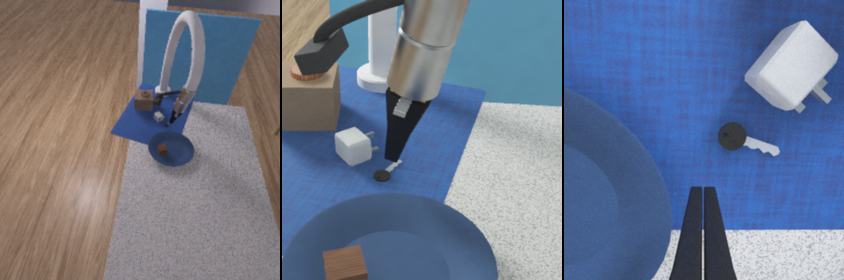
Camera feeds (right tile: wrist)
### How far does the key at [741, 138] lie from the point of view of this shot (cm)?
17cm

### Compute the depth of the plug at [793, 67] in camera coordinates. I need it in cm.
13cm

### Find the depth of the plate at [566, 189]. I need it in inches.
7in

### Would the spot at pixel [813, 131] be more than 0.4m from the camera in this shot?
no

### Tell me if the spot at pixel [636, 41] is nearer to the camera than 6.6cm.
no

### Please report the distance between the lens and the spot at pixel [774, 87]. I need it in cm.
13cm

